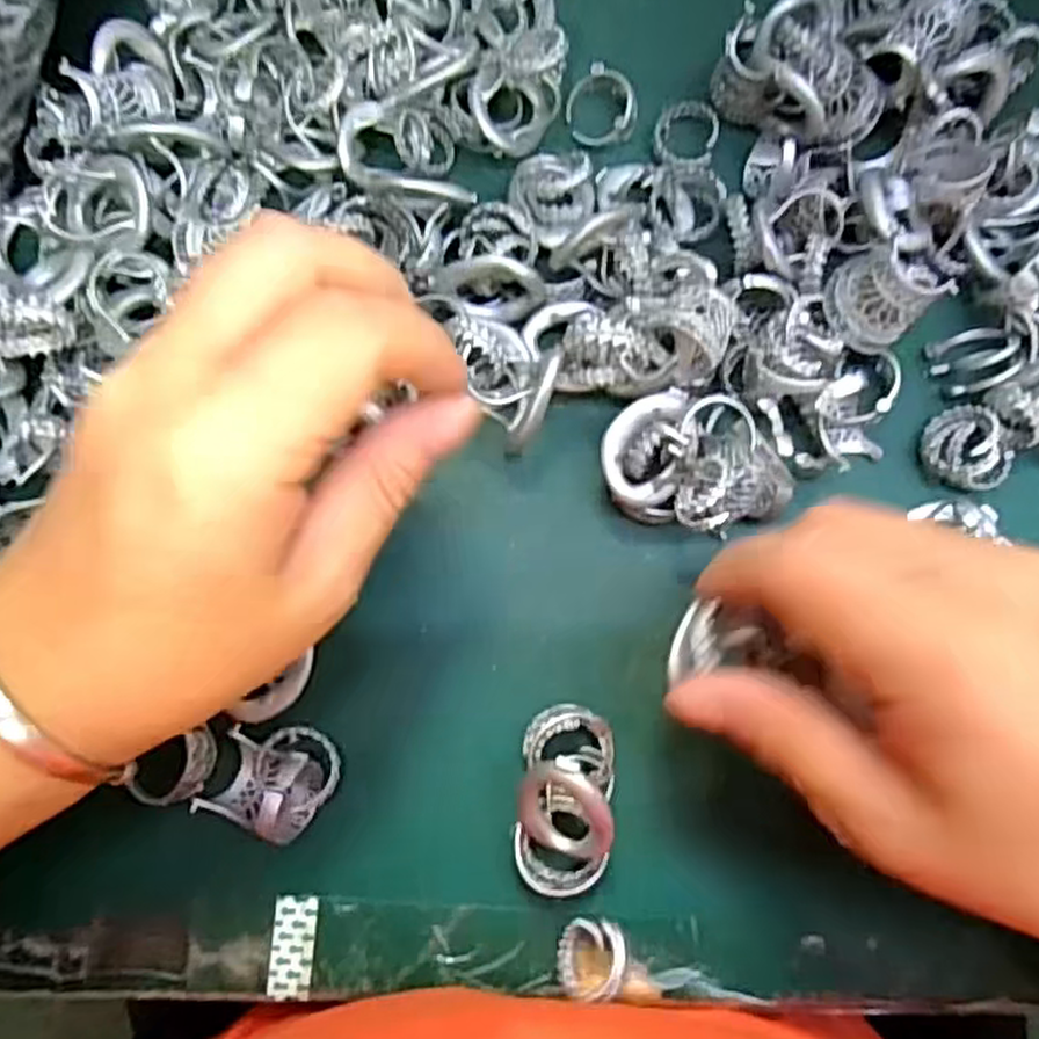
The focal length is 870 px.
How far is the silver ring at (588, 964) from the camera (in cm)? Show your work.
Edge pixels: (592, 918), (592, 1001)
Physical span ≈ 2.4 cm
Span in pixels = 1001 − 918 = 83 px
Depth = focal length × physical span ÷ span in pixels = 870 × 2.4 ÷ 83 = 25.2 cm
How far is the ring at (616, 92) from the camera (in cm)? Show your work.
Edge pixels: (601, 62), (601, 147)
Physical span ≈ 2.9 cm
Span in pixels = 147 − 62 = 85 px
Depth = focal length × physical span ÷ span in pixels = 870 × 2.9 ÷ 85 = 29.7 cm
